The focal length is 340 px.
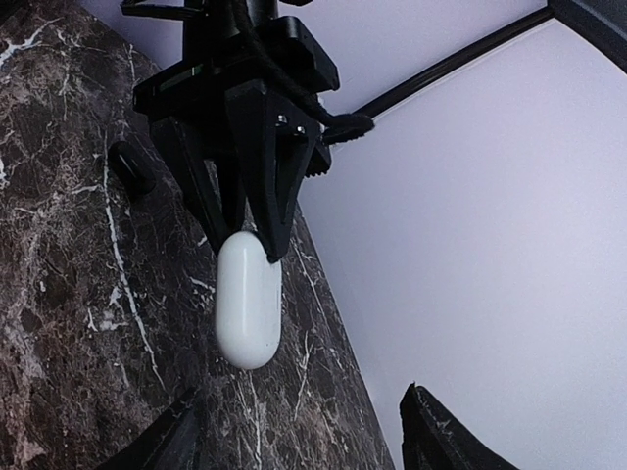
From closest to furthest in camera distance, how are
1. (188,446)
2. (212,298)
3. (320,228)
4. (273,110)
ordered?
(188,446) → (273,110) → (212,298) → (320,228)

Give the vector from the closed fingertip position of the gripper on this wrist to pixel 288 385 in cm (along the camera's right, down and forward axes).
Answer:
(-2.0, 13.6, 30.0)

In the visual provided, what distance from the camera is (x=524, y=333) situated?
51.3cm

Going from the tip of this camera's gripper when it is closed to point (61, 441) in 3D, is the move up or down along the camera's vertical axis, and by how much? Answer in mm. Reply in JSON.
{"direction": "down", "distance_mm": 75}

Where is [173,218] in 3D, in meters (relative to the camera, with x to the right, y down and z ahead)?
(-0.151, -0.020, 0.369)

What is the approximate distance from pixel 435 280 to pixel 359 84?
0.504 meters

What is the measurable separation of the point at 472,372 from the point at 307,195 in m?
0.572

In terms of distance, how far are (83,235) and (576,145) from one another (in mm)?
860

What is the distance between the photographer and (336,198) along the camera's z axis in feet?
2.672

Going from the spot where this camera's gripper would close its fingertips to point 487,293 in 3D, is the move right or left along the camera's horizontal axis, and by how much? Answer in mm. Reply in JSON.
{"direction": "right", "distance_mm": 351}

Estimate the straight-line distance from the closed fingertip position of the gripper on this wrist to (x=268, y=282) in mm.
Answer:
71

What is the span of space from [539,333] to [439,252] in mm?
263

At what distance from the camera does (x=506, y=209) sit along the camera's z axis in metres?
0.601

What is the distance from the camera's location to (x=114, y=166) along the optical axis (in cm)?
30.8

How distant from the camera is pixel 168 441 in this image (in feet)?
0.212

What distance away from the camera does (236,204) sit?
180 millimetres

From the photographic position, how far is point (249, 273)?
5.78 inches

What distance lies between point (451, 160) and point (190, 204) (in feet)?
2.229

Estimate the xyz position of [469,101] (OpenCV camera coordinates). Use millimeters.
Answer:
(407, -331, 713)

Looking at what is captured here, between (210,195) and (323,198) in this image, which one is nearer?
(210,195)

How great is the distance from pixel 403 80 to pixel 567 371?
2.551ft

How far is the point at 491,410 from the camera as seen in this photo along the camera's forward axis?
0.495 metres

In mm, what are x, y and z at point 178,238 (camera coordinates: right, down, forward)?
(-141, 3, 360)

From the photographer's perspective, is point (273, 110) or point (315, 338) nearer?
point (273, 110)

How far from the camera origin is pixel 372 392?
2.026ft

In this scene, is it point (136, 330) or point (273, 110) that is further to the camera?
point (136, 330)

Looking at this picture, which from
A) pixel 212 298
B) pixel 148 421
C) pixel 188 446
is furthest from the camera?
pixel 212 298
